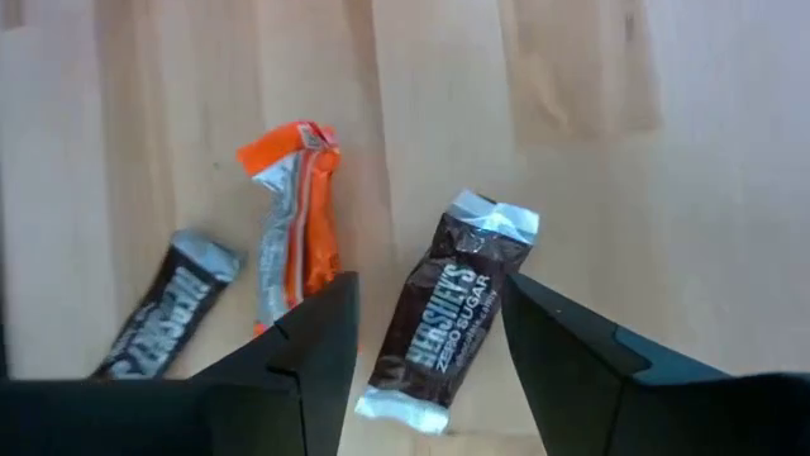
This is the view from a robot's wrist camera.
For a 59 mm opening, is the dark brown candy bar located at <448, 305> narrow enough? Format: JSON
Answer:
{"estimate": true}
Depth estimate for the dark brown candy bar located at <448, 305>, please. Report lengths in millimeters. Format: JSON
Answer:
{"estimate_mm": 124}
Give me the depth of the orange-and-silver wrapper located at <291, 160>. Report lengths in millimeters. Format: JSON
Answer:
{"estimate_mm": 135}
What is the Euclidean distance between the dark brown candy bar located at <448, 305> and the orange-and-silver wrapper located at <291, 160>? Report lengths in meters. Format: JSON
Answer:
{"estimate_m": 0.068}
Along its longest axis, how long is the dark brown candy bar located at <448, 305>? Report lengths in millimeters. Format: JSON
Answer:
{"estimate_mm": 74}
